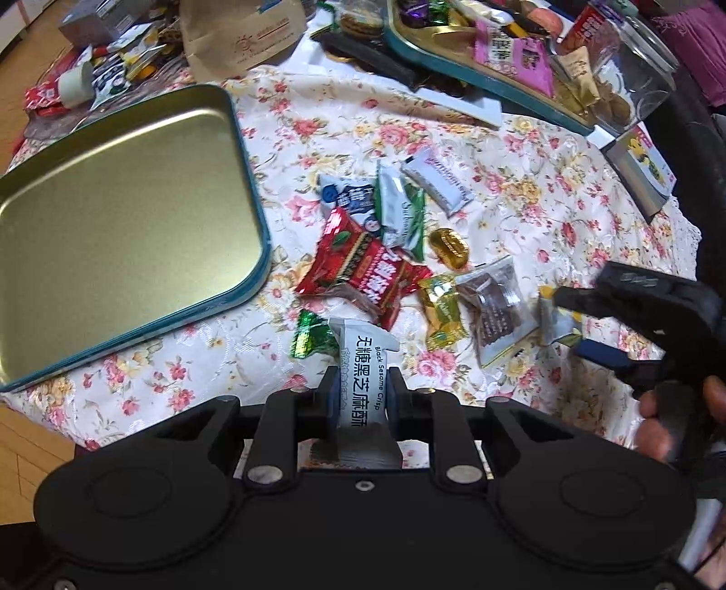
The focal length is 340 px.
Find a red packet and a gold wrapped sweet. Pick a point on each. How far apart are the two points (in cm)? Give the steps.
Red packet: pixel (363, 268), depth ≈ 21.1 cm
Gold wrapped sweet: pixel (449, 248), depth ≈ 25.2 cm
Difference across the image ≈ 6.8 cm
Depth difference = 25.2 - 21.1 = 4.1 cm
Straight-line distance = √(difference across the image² + depth difference²) = √(6.8² + 4.1²) = 7.9 cm
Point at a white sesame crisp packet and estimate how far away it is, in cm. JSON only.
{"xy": [365, 363], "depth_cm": 13.4}
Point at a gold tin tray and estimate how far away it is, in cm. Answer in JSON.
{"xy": [114, 218], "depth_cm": 21.7}
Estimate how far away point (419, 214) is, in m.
0.242
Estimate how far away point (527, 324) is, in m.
0.245
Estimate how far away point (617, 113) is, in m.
0.351
